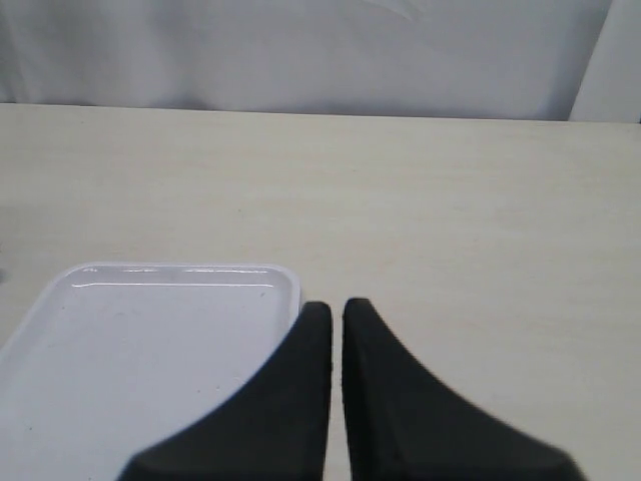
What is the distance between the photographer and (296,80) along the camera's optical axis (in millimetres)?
708

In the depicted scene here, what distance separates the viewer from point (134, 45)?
68.5cm

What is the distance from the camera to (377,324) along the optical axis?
100mm

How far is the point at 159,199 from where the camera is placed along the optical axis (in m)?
0.516

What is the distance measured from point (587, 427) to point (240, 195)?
36.5 centimetres

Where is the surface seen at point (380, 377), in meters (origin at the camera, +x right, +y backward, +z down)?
(0.010, -0.079, 0.025)

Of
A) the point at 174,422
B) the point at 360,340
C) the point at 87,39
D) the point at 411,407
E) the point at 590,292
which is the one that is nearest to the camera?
the point at 411,407

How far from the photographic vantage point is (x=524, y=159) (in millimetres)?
600

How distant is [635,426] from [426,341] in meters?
0.137

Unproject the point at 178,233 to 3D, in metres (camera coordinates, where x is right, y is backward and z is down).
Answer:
(-0.133, -0.468, 0.012)

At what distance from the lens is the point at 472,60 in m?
0.679

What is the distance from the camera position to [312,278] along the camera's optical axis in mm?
419

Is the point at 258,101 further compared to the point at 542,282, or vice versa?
the point at 258,101

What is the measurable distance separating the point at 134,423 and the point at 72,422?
0.038 metres

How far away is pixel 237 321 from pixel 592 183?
0.423m

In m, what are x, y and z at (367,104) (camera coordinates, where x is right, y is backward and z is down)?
(0.070, -0.726, -0.172)

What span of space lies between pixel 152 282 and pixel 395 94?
17.89 inches

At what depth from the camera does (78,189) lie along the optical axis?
0.531 m

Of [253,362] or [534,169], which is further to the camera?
[534,169]

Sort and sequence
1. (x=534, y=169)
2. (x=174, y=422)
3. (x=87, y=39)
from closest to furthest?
(x=174, y=422)
(x=534, y=169)
(x=87, y=39)

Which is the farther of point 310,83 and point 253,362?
point 310,83

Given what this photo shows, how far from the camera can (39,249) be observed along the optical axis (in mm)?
448

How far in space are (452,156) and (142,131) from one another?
40.1 centimetres
